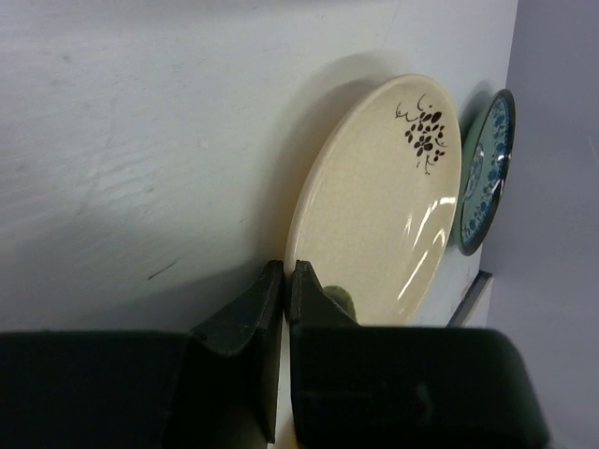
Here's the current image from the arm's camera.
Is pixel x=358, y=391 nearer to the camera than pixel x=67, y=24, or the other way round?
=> pixel x=358, y=391
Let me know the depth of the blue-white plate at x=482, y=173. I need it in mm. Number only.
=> 336
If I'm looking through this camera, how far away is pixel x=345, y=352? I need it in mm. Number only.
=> 32
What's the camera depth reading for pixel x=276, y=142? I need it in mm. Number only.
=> 119
